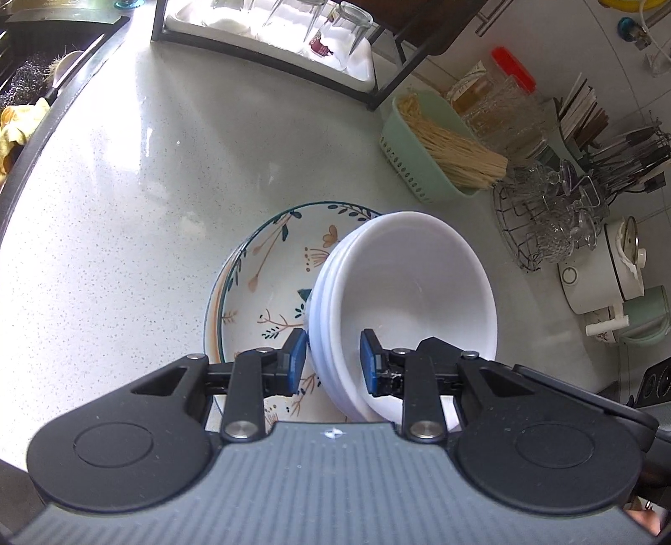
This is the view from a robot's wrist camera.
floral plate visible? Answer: Yes
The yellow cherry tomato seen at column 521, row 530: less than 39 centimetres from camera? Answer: No yellow cherry tomato in view, so I can't say.
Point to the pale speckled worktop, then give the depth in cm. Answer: column 126, row 209, 19.2 centimetres
